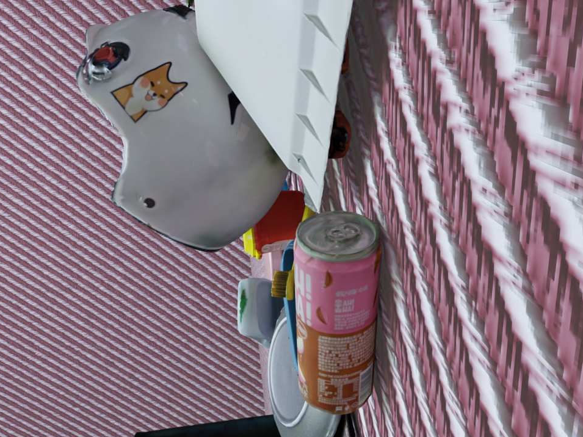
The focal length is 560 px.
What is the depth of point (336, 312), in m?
0.37
